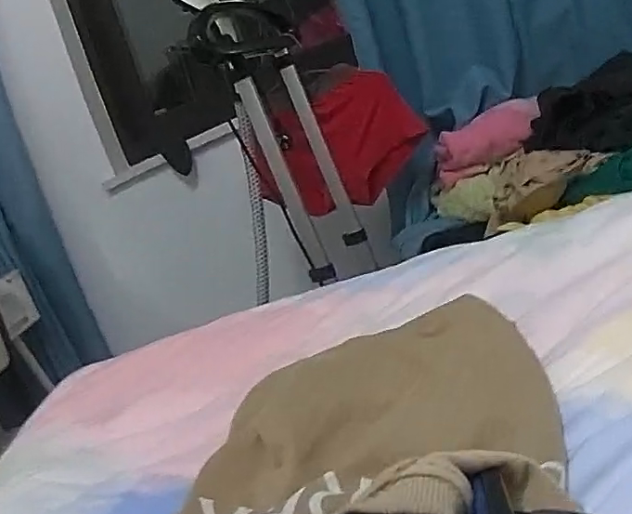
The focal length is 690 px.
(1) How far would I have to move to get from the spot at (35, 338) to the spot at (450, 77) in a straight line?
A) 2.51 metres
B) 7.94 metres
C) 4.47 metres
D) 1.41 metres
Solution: D)
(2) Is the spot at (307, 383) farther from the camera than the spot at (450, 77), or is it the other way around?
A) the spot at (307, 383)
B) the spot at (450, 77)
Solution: B)
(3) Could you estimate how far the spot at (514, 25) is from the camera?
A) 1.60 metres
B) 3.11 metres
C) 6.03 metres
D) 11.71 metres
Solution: A)
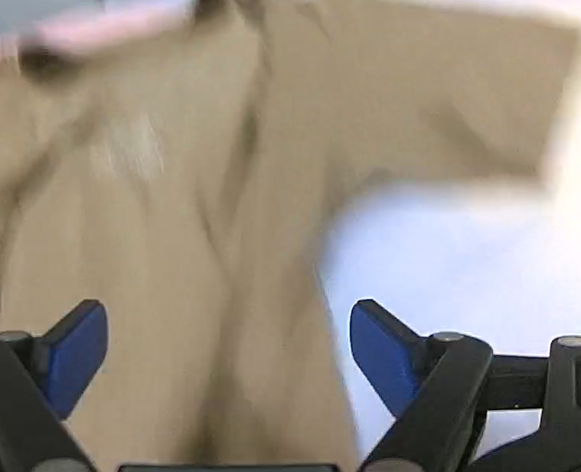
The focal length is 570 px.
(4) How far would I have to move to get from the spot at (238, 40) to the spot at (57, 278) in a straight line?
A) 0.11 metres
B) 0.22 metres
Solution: B)
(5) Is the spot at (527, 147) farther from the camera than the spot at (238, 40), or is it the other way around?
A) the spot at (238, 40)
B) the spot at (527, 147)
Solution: A)
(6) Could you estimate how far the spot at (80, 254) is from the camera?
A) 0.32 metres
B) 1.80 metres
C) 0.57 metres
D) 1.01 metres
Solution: A)
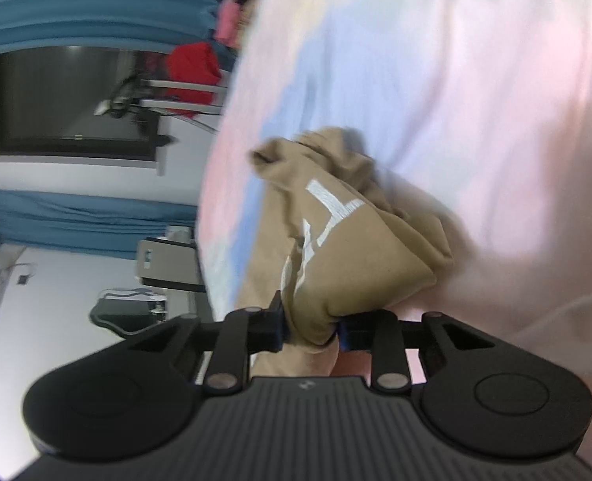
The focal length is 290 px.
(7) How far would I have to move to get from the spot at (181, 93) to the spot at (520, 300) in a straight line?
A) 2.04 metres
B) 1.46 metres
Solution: B)
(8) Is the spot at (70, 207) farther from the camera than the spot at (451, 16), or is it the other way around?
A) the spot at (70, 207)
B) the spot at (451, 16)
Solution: A)
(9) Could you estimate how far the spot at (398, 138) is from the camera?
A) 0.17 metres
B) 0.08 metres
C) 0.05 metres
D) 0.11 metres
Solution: A)
